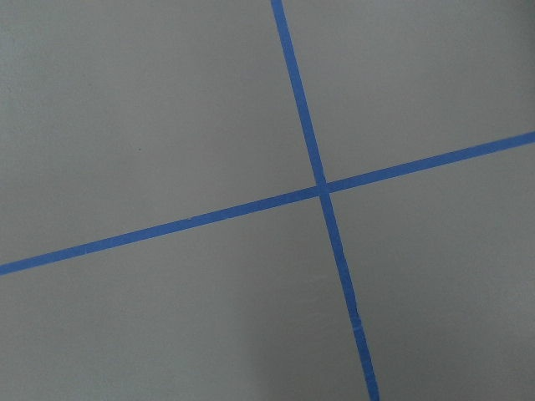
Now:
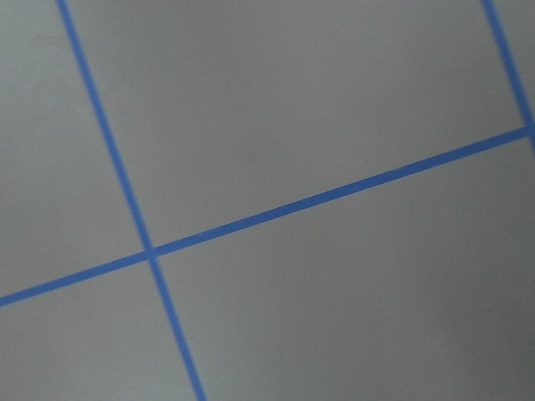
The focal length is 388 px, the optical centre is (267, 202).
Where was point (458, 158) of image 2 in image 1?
[252, 212]
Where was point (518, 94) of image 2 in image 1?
[314, 153]
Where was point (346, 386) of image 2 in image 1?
out of view
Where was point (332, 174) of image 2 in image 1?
[128, 218]
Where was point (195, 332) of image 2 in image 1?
out of view
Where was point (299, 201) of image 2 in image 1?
[94, 243]
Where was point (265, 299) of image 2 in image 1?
[54, 340]
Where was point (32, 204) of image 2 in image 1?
out of view
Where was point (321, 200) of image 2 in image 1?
[115, 244]
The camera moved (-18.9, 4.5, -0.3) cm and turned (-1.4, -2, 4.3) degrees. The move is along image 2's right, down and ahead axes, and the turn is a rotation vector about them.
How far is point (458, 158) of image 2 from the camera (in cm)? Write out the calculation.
Same point in image 1: (252, 212)
Lens distortion: small
Without the rotation = (252, 212) rotated by (1.4, 2, -4.3) degrees = (266, 203)
Parallax in x = 266 - 458 = -192 px
Pixels from centre = 266 - 267 = -1 px
Depth = (focal length * move right - pixels from centre * move ahead) / parallax = (388 * (-18.9) - (-1) * (-0.3)) / (-192) = (-7333.2 - 0.3) / (-192) = -7333.5 / (-192) = 38.2 cm
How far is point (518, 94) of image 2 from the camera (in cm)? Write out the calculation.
Same point in image 1: (314, 153)
Lens distortion: small
Without the rotation = (314, 153) rotated by (1.4, 2, -4.3) degrees = (324, 139)
Parallax in x = 324 - 518 = -194 px
Pixels from centre = 324 - 267 = 57 px
Depth = (focal length * move right - pixels from centre * move ahead) / parallax = (388 * (-18.9) - 57 * (-0.3)) / (-194) = (-7333.2 - (-17.1)) / (-194) = -7316.1 / (-194) = 37.7 cm
